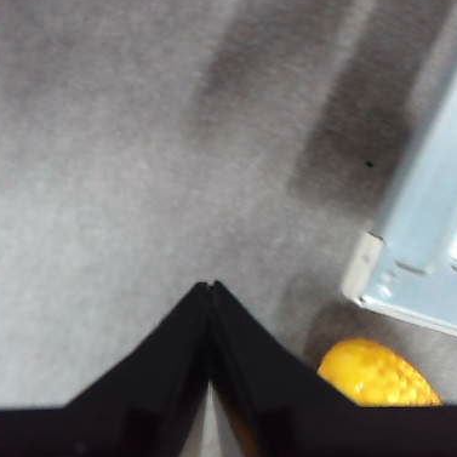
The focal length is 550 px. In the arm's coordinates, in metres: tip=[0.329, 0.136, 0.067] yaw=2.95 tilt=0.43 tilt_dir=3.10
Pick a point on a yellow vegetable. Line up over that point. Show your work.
Yellow vegetable: pixel (364, 369)
Where the gripper would land: (134, 232)
Error right in the image ≈ 0.076 m
Error up in the image ≈ -0.057 m
Image right, in the arm's axes = (cos(yaw), sin(yaw)) = (cos(2.95), sin(2.95)) = (-0.982, 0.190)
Image up, in the arm's axes = (-sin(yaw), cos(yaw)) = (-0.190, -0.982)
Move = error right * image right + error up * image up = 0.076 * (-0.982, 0.190) + (-0.057) * (-0.190, -0.982) = (-0.064, 0.070) m
New position = tip + move = (0.329, 0.136) + (-0.064, 0.070) = (0.265, 0.206) m
Distance to move = sqrt((-0.064)^2 + 0.070^2) = 0.095 m
Lined up to begin with (within 0.02 m)? 0.095 >= 0.02, so no
